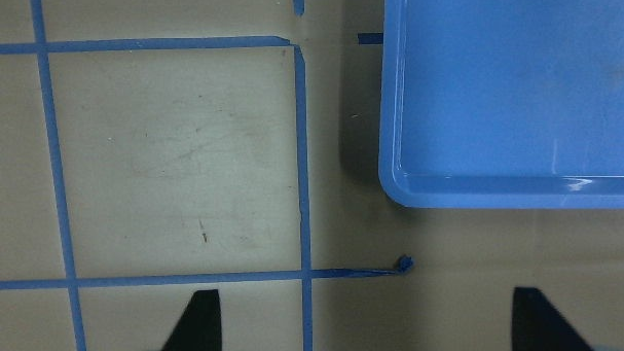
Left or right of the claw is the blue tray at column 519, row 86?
right
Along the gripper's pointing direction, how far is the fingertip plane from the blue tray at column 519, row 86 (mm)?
316mm
